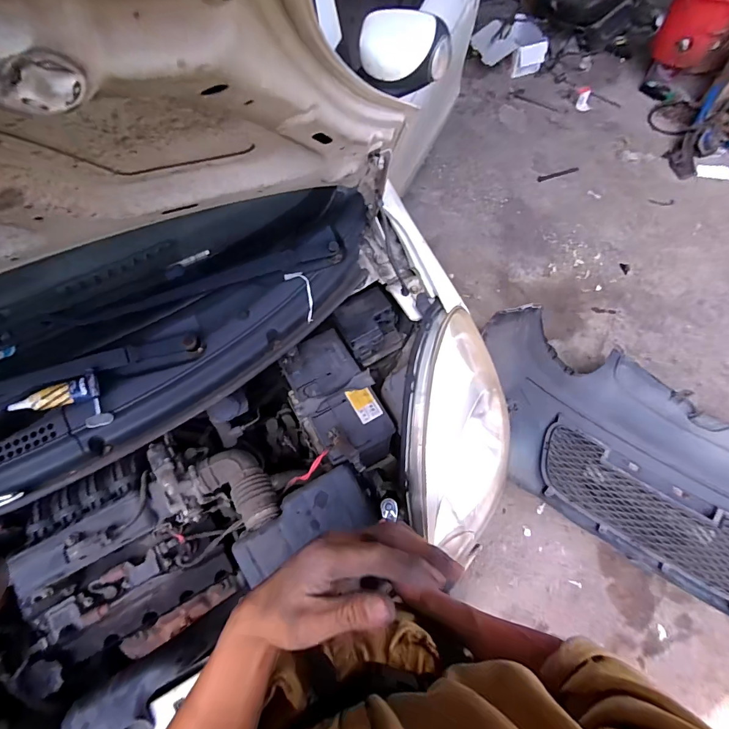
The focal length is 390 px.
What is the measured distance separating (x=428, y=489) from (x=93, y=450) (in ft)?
1.682

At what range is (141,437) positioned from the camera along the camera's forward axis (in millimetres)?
592

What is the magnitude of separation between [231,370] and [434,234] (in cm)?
185.4

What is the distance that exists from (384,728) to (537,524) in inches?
52.11

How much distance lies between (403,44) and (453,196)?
1.550 meters

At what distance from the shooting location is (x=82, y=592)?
27.20 inches

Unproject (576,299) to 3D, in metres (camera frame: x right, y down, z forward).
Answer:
(1.046, -0.321, 1.962)

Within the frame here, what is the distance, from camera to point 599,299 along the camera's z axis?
194.6 cm

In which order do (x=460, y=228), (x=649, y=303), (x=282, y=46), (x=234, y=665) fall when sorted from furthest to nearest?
(x=460, y=228) → (x=649, y=303) → (x=234, y=665) → (x=282, y=46)

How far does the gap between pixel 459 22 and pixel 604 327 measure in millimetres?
1377

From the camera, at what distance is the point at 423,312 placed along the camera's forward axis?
28.65 inches

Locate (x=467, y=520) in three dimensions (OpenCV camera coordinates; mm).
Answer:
(181, 276, 694)

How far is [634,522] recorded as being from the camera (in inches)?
55.77

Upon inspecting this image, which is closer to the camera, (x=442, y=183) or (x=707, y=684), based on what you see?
(x=707, y=684)

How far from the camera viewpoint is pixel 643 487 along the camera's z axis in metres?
1.464

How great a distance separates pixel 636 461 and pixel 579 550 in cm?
41.1

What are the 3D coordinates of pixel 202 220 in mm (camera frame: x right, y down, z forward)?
(-279, -248, 675)

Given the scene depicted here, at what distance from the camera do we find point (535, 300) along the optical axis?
1.986 meters

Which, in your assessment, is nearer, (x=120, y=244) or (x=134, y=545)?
(x=120, y=244)

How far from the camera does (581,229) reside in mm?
2181

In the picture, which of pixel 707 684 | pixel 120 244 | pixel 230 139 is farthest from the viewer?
pixel 707 684

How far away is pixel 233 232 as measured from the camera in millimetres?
723

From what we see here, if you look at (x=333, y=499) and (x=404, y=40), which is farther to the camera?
(x=404, y=40)
